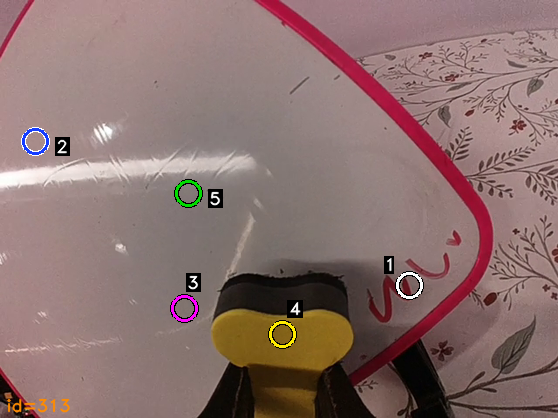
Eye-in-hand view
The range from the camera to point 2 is 11.3 cm.
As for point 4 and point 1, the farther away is point 1.
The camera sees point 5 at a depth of 11.2 cm.
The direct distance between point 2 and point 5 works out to 9.3 cm.
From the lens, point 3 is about 11.8 cm away.
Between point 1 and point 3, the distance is 9.3 cm.
